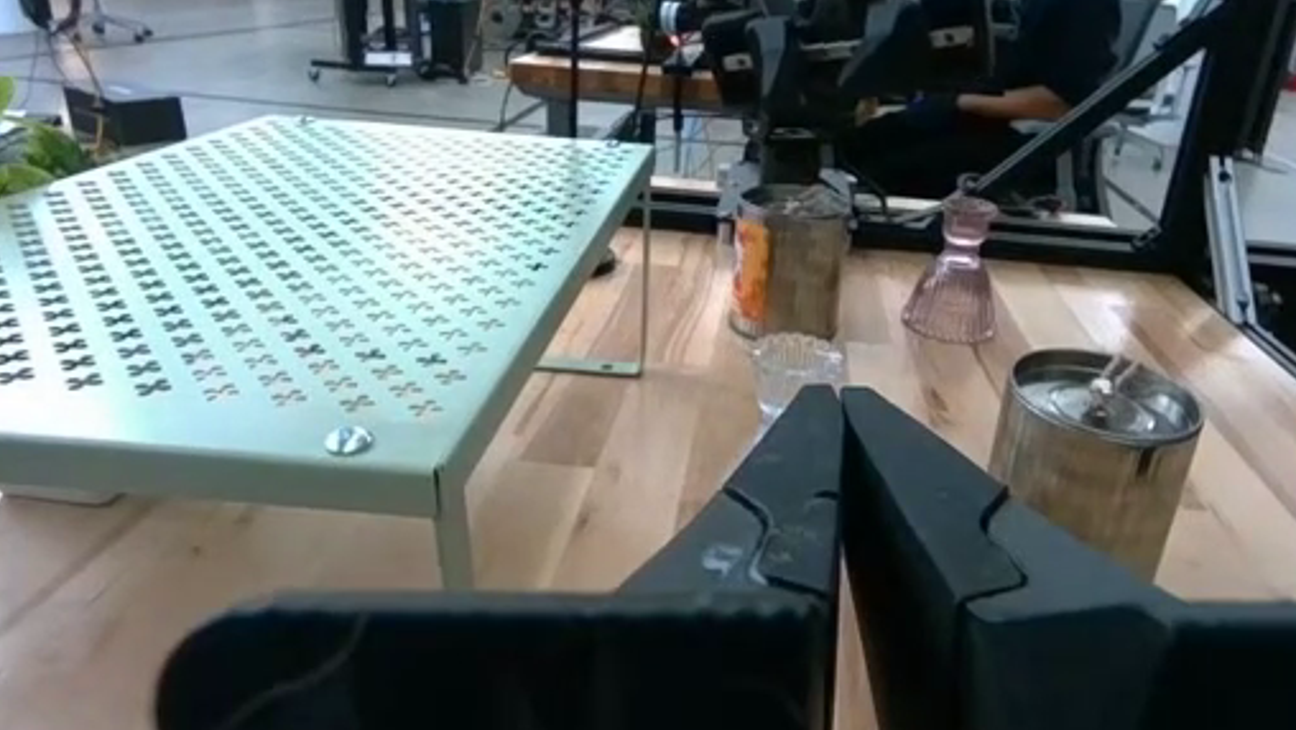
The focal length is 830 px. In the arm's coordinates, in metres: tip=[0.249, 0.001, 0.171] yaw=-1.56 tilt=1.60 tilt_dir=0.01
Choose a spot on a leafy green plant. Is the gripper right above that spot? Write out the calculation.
Leafy green plant: pixel (52, 154)
Going straight down, the gripper lands: below the image
Gap right in the image ≈ -0.322 m
Gap up in the image ≈ 0.260 m
Image right, in the arm's axes = (cos(yaw), sin(yaw)) = (cos(-1.56), sin(-1.56)) = (0.011, -1.000)
Image up, in the arm's axes = (-sin(yaw), cos(yaw)) = (1.000, 0.011)
Move = gap right × image right + gap up × image up = -0.322 × (0.011, -1.000) + 0.260 × (1.000, 0.011) = (0.256, 0.325) m
Target = tip + move = (0.249, 0.001) + (0.256, 0.325) = (0.505, 0.326) m
Length of the move = √(0.256² + 0.325²) = 0.414 m
Lined up (within 0.02 m)? 0.414 ≥ 0.02, so no
